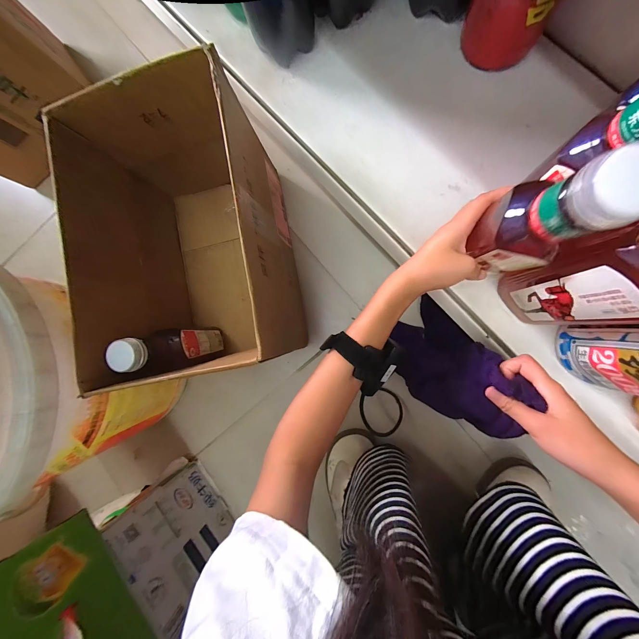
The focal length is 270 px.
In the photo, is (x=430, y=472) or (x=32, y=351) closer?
(x=32, y=351)

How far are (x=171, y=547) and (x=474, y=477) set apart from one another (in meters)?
0.473

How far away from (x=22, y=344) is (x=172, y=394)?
0.890ft

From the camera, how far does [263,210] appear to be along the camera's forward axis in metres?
0.381

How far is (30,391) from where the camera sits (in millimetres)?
256

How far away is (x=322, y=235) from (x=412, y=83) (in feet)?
0.802

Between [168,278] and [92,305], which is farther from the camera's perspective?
[168,278]

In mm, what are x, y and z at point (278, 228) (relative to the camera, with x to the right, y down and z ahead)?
(-67, -148, 448)

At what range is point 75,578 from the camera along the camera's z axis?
29.5 cm

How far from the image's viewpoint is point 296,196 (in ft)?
1.695

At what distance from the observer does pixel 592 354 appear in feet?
0.899

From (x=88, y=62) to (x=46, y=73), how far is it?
19.4 cm

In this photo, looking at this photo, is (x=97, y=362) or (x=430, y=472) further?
(x=430, y=472)

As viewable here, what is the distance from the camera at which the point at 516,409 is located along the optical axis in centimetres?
26.7

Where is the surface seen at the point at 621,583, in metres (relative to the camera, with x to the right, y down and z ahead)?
(0.466, 0.407, 0.422)

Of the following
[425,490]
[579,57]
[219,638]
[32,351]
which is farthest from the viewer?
[425,490]

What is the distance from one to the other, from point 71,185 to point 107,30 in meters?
0.521

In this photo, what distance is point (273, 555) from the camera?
15.8cm

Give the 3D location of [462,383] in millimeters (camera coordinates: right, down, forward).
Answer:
(167, 74, 320)

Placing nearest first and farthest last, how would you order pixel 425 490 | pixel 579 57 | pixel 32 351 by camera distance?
pixel 32 351 → pixel 579 57 → pixel 425 490

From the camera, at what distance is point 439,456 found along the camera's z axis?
46.2cm

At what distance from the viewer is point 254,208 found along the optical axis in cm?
33.9

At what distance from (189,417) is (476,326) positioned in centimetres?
52.9
